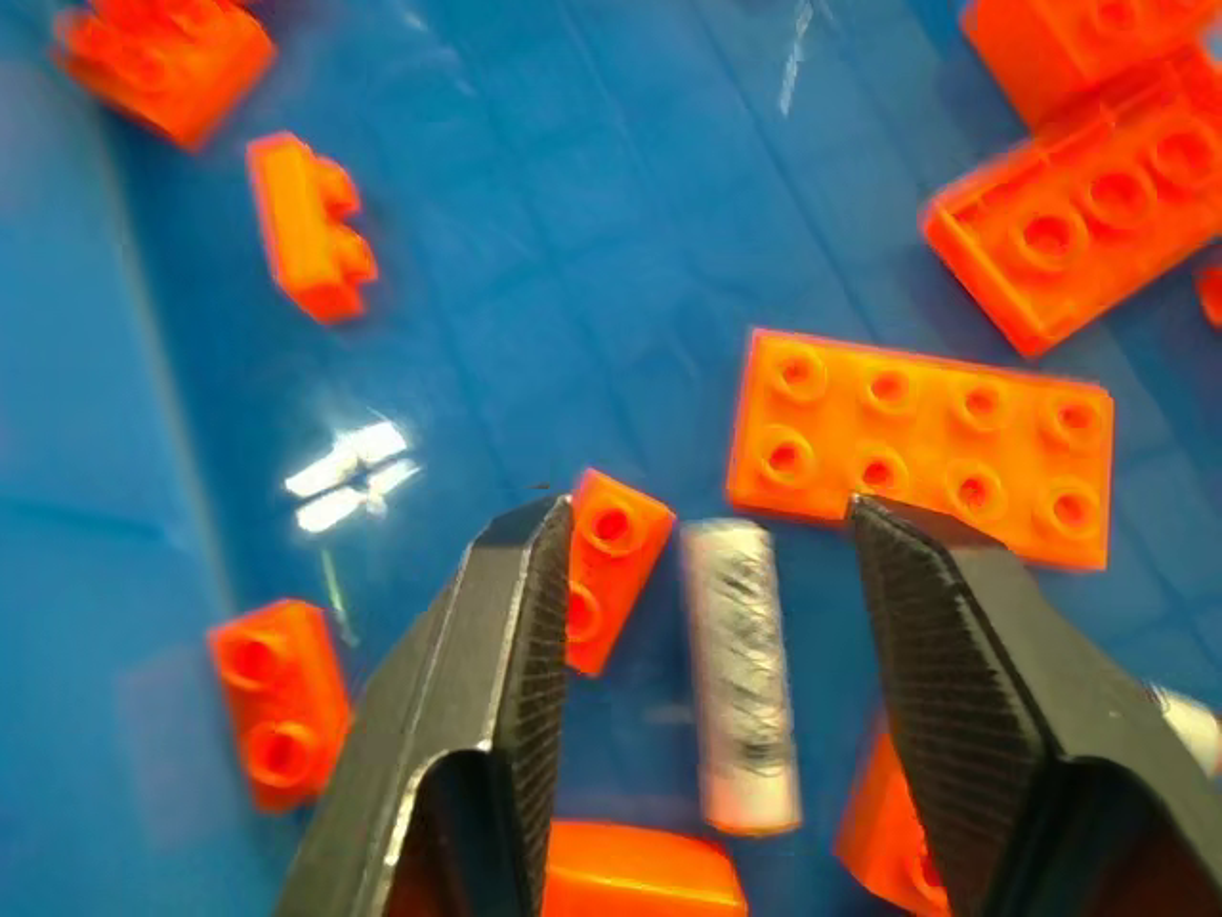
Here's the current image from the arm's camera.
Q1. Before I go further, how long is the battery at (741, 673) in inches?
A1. About 1.9 inches

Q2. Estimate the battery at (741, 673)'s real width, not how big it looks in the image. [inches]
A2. About 0.6 inches

